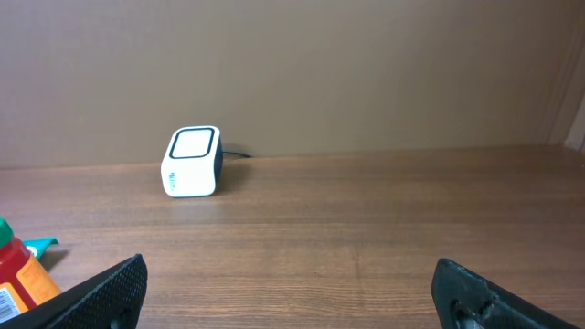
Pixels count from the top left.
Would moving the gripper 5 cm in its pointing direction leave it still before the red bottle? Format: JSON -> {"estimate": true}
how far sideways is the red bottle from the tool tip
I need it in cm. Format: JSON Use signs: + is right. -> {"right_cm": -17.6}
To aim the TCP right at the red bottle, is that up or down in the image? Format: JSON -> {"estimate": "down"}
